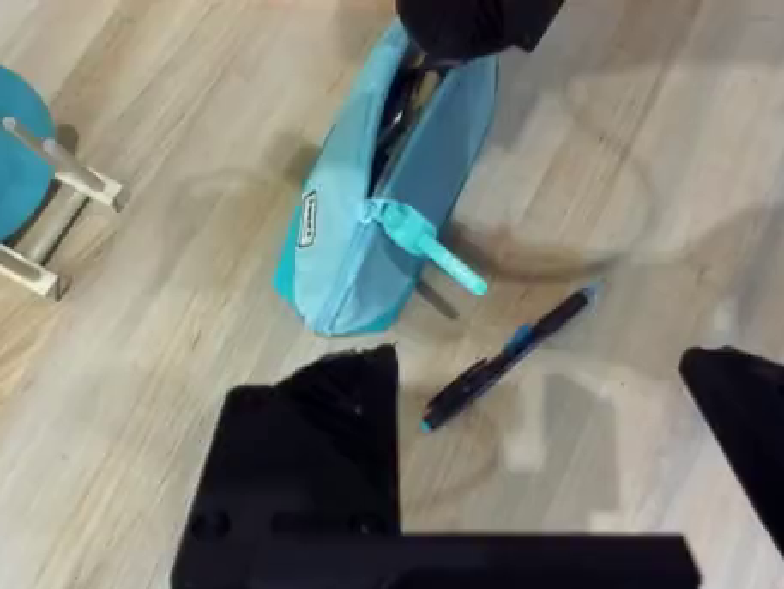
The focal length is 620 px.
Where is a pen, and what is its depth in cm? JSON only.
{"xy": [452, 400], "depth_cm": 37.6}
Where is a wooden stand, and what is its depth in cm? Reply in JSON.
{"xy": [21, 265], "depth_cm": 36.0}
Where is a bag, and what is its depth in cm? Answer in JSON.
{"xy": [361, 246], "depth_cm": 30.6}
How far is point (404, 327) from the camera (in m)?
0.394
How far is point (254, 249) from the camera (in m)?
0.403
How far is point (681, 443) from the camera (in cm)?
38.2
